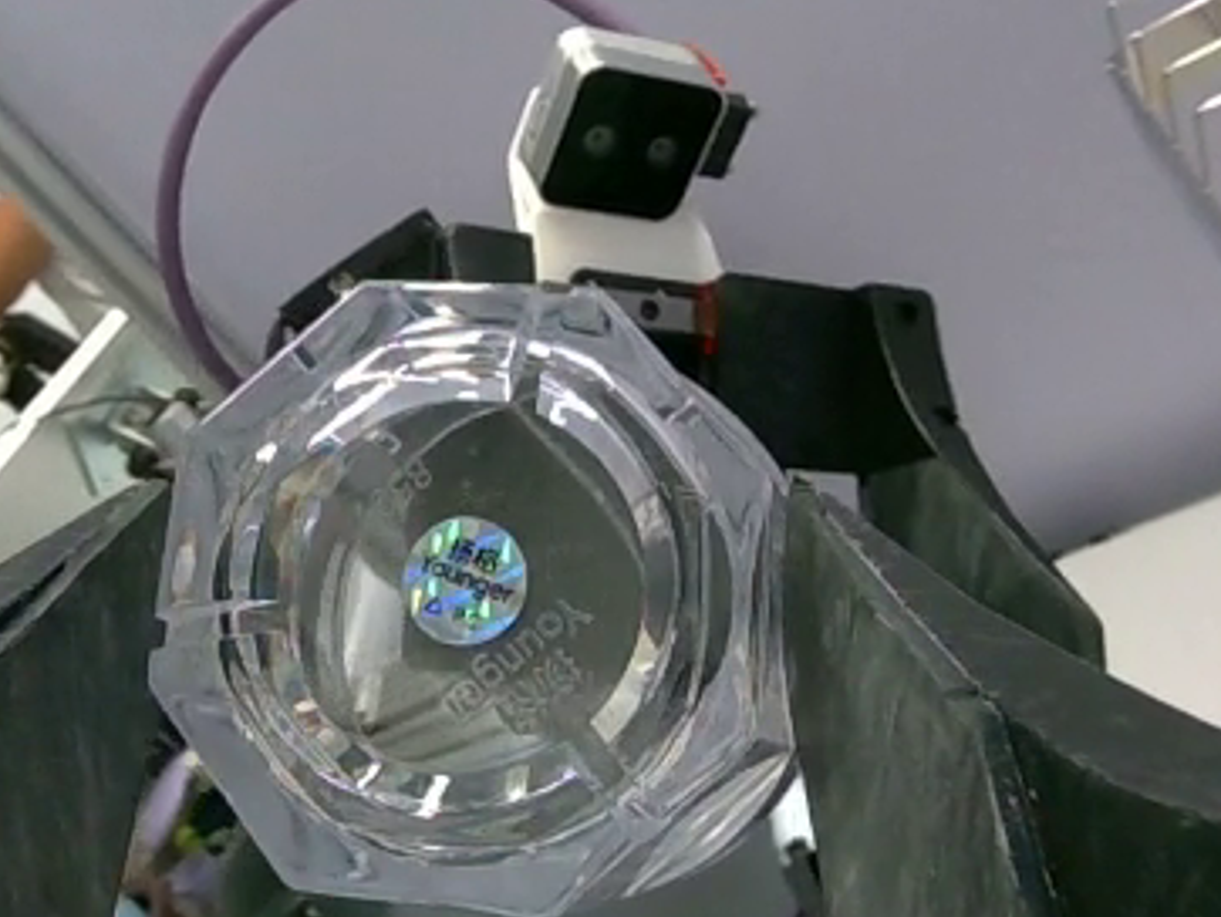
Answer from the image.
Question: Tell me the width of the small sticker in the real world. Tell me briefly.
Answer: roughly 12 mm

